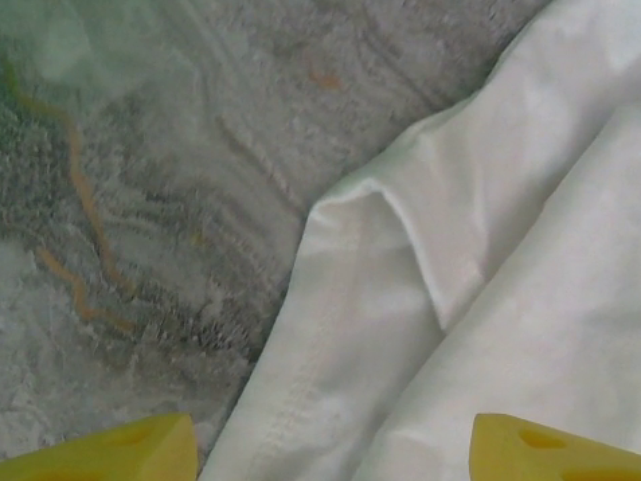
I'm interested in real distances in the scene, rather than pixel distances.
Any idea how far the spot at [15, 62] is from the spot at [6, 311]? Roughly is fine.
6cm

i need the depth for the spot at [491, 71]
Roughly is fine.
16cm

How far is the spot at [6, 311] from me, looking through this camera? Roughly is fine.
12cm

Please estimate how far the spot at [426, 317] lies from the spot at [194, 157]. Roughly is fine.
8cm

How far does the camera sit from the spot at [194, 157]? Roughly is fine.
14cm

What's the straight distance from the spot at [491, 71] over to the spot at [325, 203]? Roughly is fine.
7cm

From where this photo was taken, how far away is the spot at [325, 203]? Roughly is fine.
14cm

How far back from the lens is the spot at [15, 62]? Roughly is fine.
12cm

